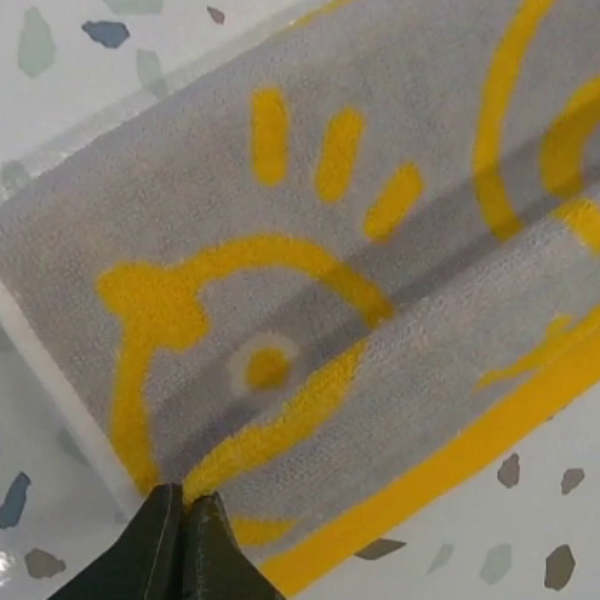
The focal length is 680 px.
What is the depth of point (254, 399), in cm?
18.5
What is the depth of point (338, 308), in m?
0.187
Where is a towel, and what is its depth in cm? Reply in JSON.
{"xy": [275, 289], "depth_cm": 18.2}
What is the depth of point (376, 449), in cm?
19.6
